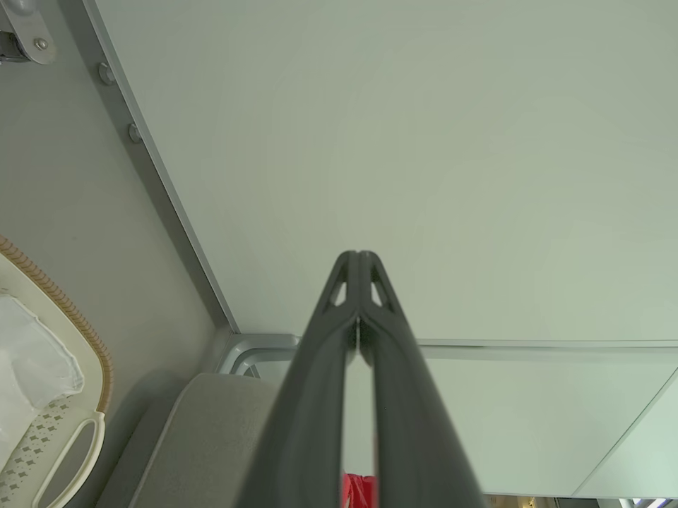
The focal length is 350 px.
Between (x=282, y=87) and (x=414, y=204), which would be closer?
(x=282, y=87)

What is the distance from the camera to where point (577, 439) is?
1.030 meters

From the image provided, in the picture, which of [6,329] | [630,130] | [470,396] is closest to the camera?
[6,329]

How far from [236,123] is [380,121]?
0.776ft

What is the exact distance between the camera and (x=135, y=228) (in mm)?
674

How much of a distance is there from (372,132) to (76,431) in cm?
56.9

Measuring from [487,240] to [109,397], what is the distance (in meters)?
0.640

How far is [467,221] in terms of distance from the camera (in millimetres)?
624

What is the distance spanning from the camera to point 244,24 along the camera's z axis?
476mm

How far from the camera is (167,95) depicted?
21.75 inches

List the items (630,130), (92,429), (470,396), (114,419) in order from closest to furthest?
(92,429) → (630,130) → (114,419) → (470,396)

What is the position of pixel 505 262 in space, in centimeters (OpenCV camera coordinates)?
(32.7, 1.7, 66.8)

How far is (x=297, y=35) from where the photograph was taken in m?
0.477

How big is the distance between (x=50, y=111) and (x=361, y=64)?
18.42 inches

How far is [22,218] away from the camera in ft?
1.523

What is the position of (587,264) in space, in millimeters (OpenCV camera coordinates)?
(477, 21, 641)

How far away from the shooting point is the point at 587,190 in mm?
551

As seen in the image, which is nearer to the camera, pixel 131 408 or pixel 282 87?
pixel 282 87

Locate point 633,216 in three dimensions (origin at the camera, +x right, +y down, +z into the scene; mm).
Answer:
(506, -65, 564)

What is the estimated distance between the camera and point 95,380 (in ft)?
1.408

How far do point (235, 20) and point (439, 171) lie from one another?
0.383 meters

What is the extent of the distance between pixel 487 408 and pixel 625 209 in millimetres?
664

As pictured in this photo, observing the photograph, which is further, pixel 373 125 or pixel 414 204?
pixel 414 204
